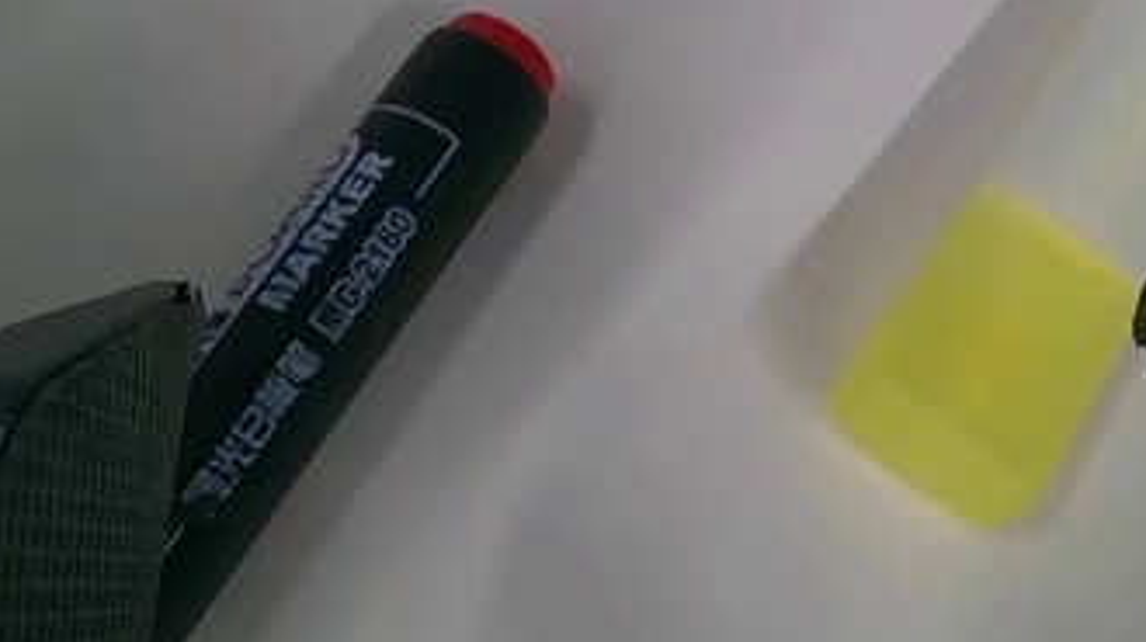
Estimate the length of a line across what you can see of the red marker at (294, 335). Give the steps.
True size ~ 1.7 cm
Edge pixels: (235, 294), (363, 384)
Size in the image = sqrt((363 - 235)**2 + (384 - 294)**2) = 156 px
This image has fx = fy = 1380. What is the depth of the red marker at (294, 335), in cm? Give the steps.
Distance from the camera = focal length * true size / size in the image = 1380 * 1.7 / 156 = 15.0 cm
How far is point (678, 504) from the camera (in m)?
0.16
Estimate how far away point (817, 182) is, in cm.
18.4
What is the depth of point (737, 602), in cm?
15.5
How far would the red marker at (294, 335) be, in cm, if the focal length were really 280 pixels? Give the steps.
Distance from the camera = focal length * true size / size in the image = 280 * 1.7 / 156 = 3.1 cm
